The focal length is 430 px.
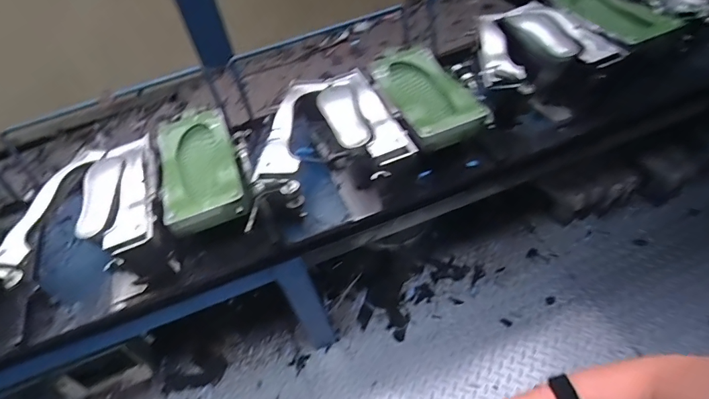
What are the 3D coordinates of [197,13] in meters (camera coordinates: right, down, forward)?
(-0.582, -0.692, 1.609)

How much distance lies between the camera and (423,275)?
1754 mm

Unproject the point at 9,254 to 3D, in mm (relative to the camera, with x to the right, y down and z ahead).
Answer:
(-763, 121, 960)

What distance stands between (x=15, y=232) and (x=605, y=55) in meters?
1.56

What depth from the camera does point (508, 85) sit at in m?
1.15

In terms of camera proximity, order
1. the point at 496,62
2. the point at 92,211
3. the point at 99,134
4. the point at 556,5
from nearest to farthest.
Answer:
the point at 92,211
the point at 496,62
the point at 556,5
the point at 99,134

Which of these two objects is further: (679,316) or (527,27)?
(679,316)

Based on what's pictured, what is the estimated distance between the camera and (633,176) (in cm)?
174.4

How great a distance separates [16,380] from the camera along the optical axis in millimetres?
1136

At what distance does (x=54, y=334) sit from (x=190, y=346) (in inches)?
31.90

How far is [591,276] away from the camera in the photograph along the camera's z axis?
5.459ft

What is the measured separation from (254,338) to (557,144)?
1242 millimetres

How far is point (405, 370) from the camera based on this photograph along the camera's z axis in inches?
58.94

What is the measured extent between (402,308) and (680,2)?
1.35m

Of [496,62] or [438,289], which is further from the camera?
[438,289]

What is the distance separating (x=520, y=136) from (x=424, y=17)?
734 millimetres

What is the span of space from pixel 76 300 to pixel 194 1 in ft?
3.66

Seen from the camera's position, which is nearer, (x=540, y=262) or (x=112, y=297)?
(x=112, y=297)

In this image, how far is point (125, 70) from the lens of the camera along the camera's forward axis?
1641mm

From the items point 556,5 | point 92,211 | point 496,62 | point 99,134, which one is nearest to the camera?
point 92,211

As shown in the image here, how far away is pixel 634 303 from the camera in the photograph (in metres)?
1.58

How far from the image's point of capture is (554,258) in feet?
5.72

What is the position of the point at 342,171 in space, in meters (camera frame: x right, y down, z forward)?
(-0.034, -0.077, 1.192)
